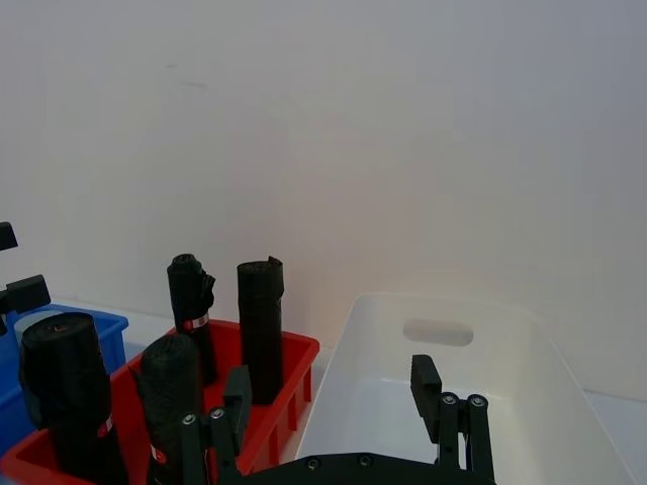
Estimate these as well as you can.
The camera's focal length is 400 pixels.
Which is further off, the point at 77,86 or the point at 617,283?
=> point at 77,86
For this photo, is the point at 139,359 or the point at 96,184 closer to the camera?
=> point at 139,359
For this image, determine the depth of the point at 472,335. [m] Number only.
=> 0.457
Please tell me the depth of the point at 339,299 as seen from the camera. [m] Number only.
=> 0.545
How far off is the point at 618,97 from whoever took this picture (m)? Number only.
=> 0.380
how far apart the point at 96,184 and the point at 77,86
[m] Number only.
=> 0.141
